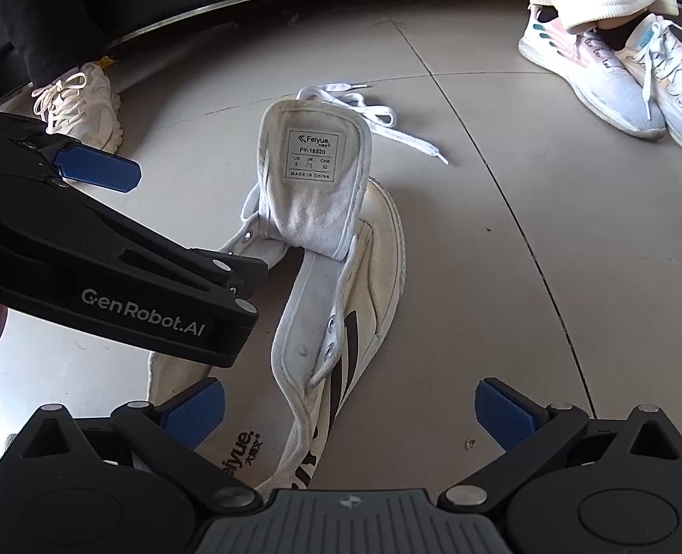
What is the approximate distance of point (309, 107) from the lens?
0.608 feet

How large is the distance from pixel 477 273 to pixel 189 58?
602 millimetres

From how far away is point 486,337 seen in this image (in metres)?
0.240

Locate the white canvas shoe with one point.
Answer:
[354, 281]

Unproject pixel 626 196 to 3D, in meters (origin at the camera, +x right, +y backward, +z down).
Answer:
(0.276, -0.308, -0.081)

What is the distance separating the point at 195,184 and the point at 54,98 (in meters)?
0.289

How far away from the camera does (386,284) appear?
0.753ft

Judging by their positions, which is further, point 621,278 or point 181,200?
point 181,200

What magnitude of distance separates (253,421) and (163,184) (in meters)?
0.268

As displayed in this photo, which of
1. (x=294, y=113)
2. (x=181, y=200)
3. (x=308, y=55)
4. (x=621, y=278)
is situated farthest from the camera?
(x=308, y=55)

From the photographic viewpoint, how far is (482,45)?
0.493 meters

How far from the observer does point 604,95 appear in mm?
348

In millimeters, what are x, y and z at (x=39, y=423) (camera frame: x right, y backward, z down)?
(-68, -66, 32)

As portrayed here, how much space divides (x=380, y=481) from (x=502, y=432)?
0.116 metres

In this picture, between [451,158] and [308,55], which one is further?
[308,55]

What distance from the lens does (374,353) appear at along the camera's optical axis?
22.3 centimetres

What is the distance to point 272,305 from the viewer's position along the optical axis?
259 mm

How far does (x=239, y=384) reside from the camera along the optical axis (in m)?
0.228
